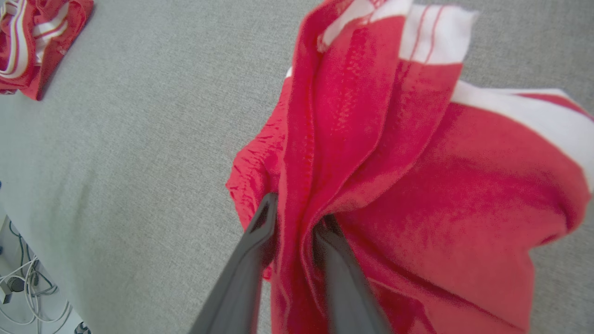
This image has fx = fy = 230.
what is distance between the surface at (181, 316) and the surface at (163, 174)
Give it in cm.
~10.2 centimeters
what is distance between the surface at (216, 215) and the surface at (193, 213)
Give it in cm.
~1.9 centimeters
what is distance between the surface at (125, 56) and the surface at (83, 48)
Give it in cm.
~8.0 centimeters
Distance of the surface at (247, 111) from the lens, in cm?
~16.3 centimeters
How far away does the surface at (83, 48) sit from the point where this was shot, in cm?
~24.2 centimeters
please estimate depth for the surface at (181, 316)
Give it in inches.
~6.1 inches
